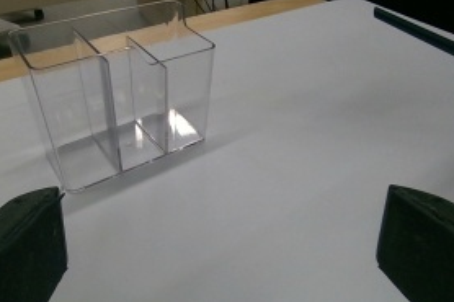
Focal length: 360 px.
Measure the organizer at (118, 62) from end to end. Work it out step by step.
Real size ≈ 12.7 cm
Opposite edges: (37, 114), (213, 53)
Size in the image = √((213 - 37)² + (114 - 53)²) = 186 px
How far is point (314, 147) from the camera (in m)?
0.31
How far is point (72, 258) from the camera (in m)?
0.23
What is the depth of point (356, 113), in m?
0.35
